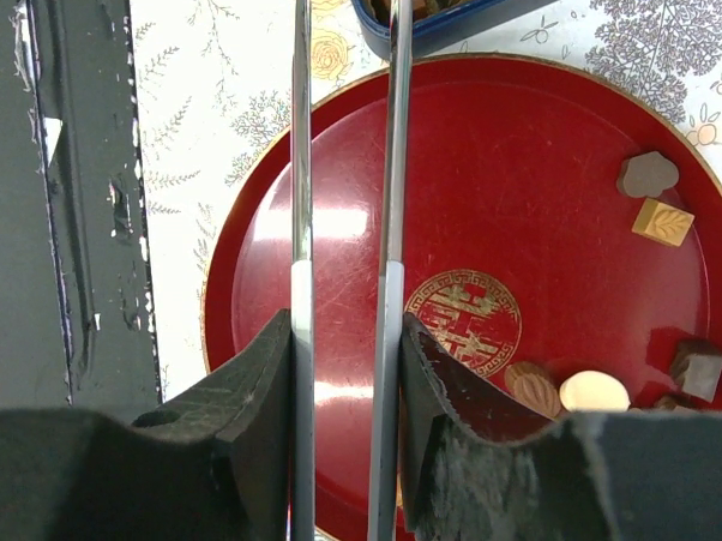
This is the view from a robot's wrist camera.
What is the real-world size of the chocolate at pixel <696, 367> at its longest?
~3.2cm
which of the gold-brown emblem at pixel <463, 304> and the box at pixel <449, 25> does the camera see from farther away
The gold-brown emblem
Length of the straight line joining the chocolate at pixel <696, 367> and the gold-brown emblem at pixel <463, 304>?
~12.7cm
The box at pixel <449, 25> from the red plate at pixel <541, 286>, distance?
~15.2cm
